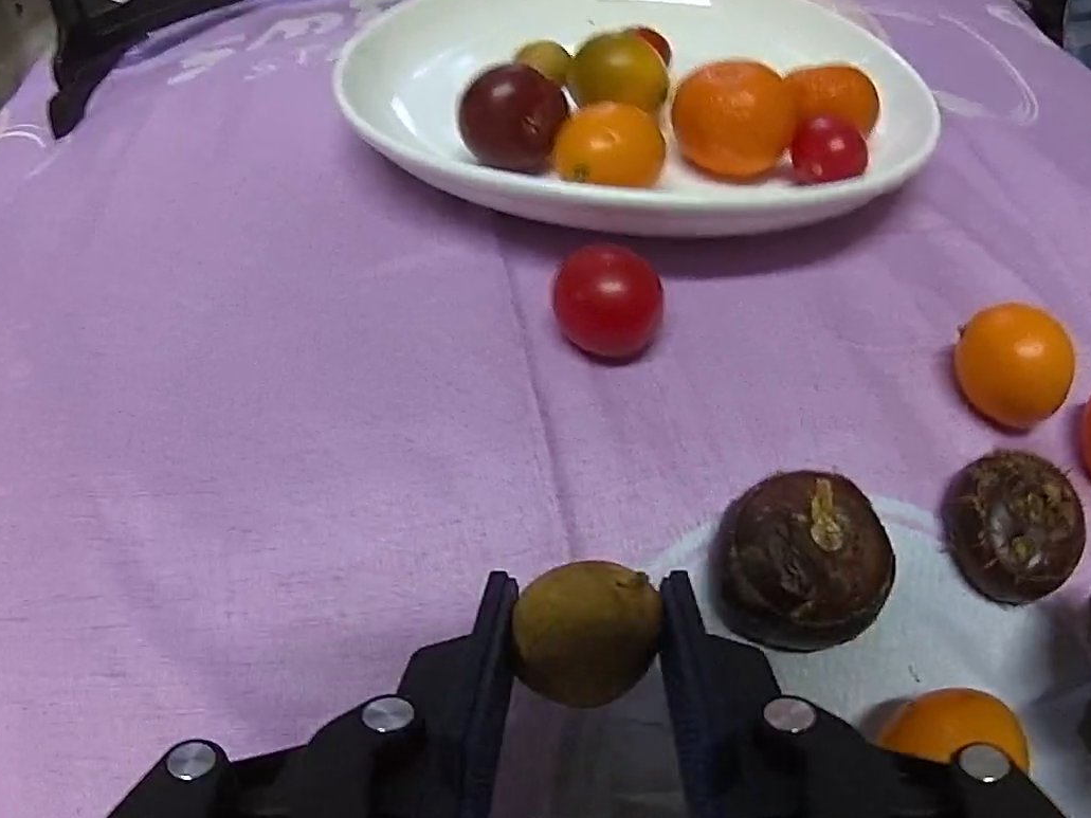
need width of the red cherry tomato at pixel <608, 297>
a) 1.2 cm b) 1.8 cm c) 2.9 cm d) 4.5 cm
c
What distance separates the white dish at pixel <403, 73> from the red cherry tomato at pixel <608, 297>?
a) 9.5 cm b) 17.9 cm
b
Is the yellow-green fruit at pixel <585, 626> nearer the camera than the white dish at pixel <403, 73>, or is it the reverse?
a) the yellow-green fruit b) the white dish
a
